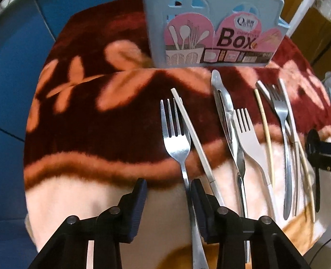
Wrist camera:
What is the depth value of the steel fork seen at x=177, y=145? Roughly is fine.
13 cm.
Let me check the distance from the steel fork seen at x=177, y=145 to the pale blue utensil box seen at x=211, y=28. Roughly is fine.
12 cm.
From the camera, how far is the pale blue utensil box seen at x=211, y=28? Roughly is fine.
11 cm.
I want the depth gap: how far behind the spot at pixel x=159, y=25 is the spot at pixel x=82, y=49? Roughly is fine.
7 cm.
I want to know how far the spot at pixel x=234, y=94 is from the camera. Roughly is fine.
15 cm.
